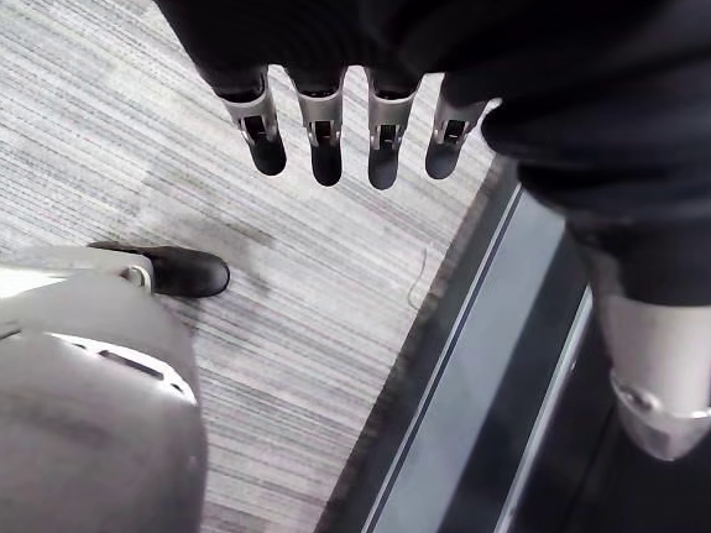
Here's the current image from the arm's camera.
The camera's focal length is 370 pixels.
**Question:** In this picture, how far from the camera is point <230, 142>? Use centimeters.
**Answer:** 56

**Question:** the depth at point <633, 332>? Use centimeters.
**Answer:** 8

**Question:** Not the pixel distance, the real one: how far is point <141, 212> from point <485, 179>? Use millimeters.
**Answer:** 558

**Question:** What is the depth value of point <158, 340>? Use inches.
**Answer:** 8

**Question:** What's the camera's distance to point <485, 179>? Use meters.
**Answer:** 0.68

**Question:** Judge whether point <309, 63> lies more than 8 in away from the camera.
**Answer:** no

